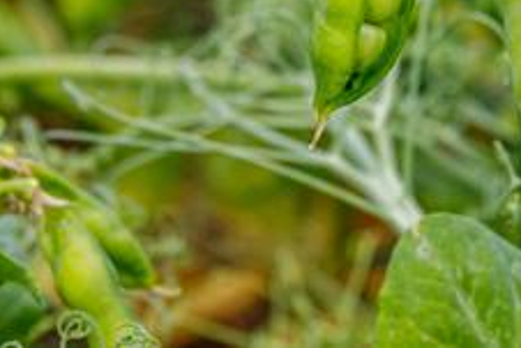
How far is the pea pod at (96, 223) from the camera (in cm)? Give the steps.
Endpoints: (39, 163), (146, 288)
Real span ≈ 3.0 cm
Span in pixels = √((146 - 39)² + (288 - 163)²) = 165 px
Focal length ≈ 3580 px
Distance = focal length · real span / span in pixels = 3580 · 3.0 / 165 = 65.1 cm
